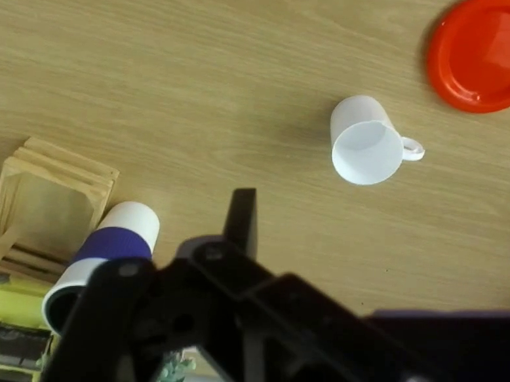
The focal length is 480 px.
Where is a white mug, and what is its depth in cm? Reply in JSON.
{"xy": [372, 150], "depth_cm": 49.6}
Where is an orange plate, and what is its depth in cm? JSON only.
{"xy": [494, 38], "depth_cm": 51.9}
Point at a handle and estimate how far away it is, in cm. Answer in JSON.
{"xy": [413, 148], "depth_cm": 52.8}
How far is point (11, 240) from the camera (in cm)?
58.7
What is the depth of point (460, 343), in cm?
8.8
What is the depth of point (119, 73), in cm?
53.7
